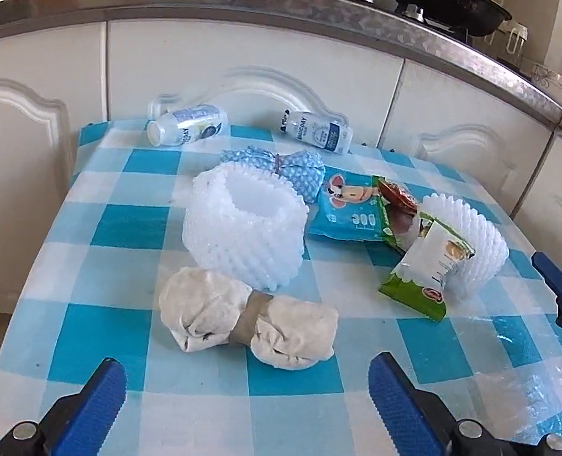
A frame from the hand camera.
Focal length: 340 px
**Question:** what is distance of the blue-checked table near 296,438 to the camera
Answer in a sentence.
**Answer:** Its depth is about 15.1 centimeters.

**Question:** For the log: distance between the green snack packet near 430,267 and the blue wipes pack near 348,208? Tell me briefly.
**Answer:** Close to 10.0 centimeters.

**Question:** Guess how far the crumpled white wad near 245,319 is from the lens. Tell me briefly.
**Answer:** Approximately 17.2 centimeters.

